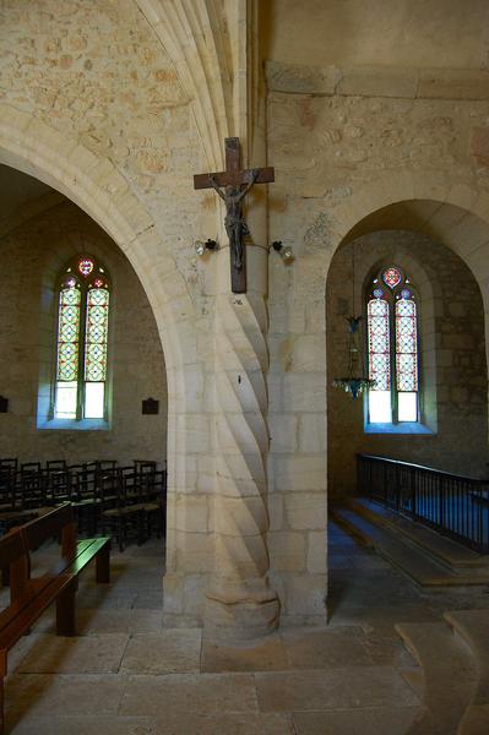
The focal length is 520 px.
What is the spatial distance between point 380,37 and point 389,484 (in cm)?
639

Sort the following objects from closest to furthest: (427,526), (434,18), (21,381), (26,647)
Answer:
1. (26,647)
2. (434,18)
3. (427,526)
4. (21,381)

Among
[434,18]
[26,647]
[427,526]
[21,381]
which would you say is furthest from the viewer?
[21,381]

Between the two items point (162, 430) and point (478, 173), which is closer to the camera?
point (478, 173)

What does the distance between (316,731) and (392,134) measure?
4.20 metres

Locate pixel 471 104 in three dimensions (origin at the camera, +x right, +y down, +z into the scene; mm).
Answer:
(1913, -2218, 4418)

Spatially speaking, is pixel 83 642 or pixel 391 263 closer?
pixel 83 642

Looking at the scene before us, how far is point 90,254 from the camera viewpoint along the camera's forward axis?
9.91m

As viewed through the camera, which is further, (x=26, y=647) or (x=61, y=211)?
(x=61, y=211)

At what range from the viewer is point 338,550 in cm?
607

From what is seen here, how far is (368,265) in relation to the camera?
10141mm

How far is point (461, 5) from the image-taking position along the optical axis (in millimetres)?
4195

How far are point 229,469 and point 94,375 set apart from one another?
6.50 m

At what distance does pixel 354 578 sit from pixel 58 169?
4.45m

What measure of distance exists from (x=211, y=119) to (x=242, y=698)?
3850 mm

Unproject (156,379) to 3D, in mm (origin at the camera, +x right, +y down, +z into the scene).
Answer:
(-1581, 209, 9383)

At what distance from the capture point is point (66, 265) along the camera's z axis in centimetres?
989

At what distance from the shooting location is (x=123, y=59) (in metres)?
4.27

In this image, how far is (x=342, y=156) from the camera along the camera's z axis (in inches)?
168

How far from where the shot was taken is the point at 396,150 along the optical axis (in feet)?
14.1

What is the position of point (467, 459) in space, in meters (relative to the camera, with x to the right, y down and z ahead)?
(4.12, 1.71, 9.67)

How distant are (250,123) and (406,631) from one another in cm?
378

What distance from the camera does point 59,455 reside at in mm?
9164
